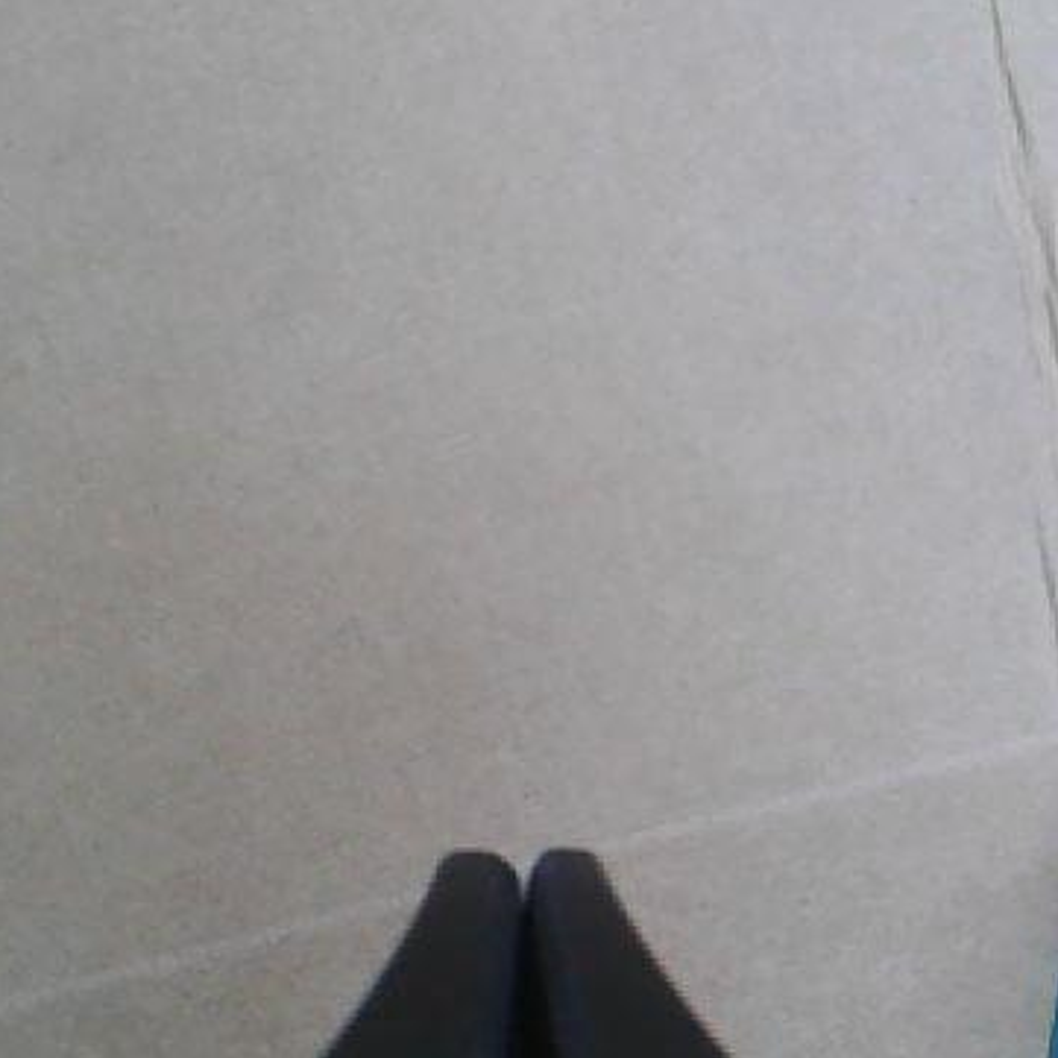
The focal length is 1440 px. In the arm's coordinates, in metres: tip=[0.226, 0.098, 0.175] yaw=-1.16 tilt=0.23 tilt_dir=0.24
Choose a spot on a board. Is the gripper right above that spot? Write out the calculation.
Board: at (297, 382)
Spot straight below the gripper: (481, 705)
Gap right in the image ≈ -0.028 m
Gap up in the image ≈ 0.047 m
Image right, in the arm's axes = (cos(yaw), sin(yaw)) = (cos(-1.16), sin(-1.16)) = (0.399, -0.917)
Image up, in the arm's axes = (-sin(yaw), cos(yaw)) = (0.917, 0.399)
Move = gap right × image right + gap up × image up = -0.028 × (0.399, -0.917) + 0.047 × (0.917, 0.399) = (0.032, 0.044) m
New position = tip + move = (0.226, 0.098) + (0.032, 0.044) = (0.258, 0.142) m
Length of the move = √(0.032² + 0.044²) = 0.054 m
Lined up (within 0.02 m)? 0.054 ≥ 0.02, so no
